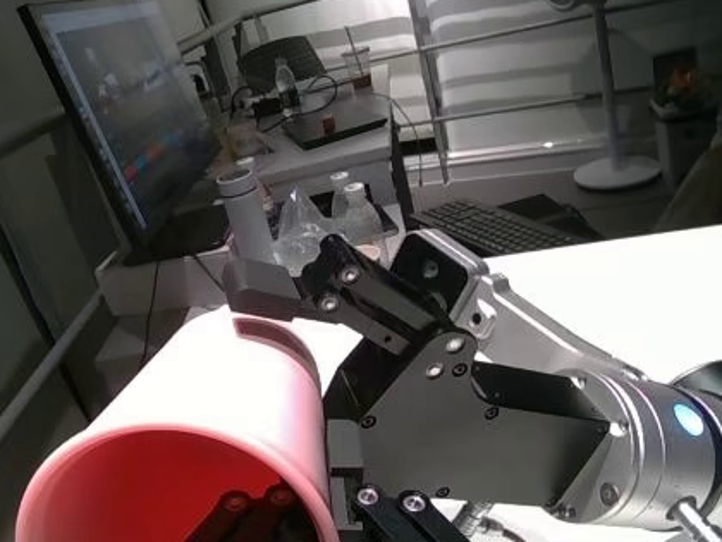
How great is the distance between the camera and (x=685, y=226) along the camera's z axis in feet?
6.143

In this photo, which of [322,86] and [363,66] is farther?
[363,66]

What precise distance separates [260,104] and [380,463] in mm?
1962

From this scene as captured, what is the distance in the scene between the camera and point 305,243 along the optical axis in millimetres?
1131

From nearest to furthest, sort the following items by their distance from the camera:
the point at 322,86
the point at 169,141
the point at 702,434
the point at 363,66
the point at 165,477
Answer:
1. the point at 165,477
2. the point at 702,434
3. the point at 169,141
4. the point at 322,86
5. the point at 363,66

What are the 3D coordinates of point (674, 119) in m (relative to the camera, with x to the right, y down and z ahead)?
(1.103, -0.538, 2.501)

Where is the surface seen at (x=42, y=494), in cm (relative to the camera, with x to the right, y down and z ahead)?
(-6.6, 4.6, 13.4)

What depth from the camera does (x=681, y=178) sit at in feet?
8.489

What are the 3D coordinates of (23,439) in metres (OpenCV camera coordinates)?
(-0.660, 0.331, 1.257)

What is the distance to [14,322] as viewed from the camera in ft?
4.038

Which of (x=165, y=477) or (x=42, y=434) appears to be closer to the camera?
(x=165, y=477)

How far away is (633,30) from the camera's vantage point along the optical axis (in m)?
2.795

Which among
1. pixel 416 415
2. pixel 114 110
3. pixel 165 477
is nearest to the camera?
pixel 165 477

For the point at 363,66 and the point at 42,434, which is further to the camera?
the point at 363,66

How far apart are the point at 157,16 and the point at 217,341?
1.430 metres

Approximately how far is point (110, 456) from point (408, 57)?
3016mm

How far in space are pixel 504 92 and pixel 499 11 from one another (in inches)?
13.60

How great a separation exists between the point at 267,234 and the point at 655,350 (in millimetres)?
729

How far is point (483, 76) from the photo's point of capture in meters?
3.015

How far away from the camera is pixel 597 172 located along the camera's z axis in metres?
2.903

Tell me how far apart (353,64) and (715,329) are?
2.101 m

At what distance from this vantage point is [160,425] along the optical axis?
12.6cm

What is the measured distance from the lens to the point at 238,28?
3052 millimetres
